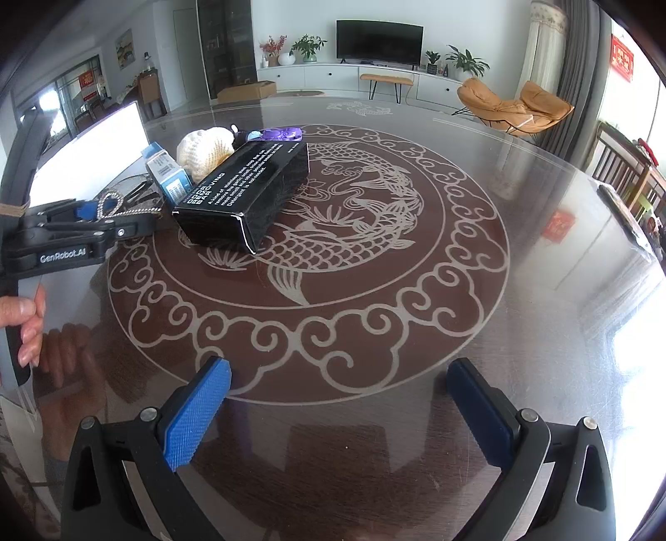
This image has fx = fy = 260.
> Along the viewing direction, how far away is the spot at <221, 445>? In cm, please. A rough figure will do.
10 centimetres
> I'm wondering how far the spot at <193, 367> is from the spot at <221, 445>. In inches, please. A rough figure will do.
2 inches
